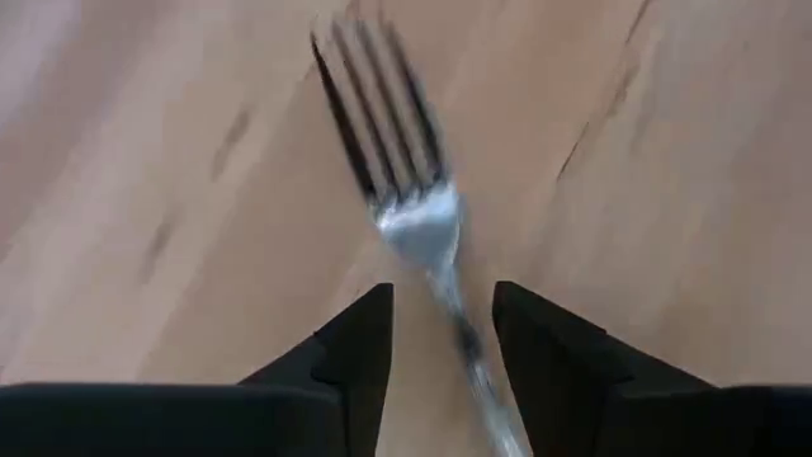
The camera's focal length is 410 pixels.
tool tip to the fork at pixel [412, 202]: 33 mm
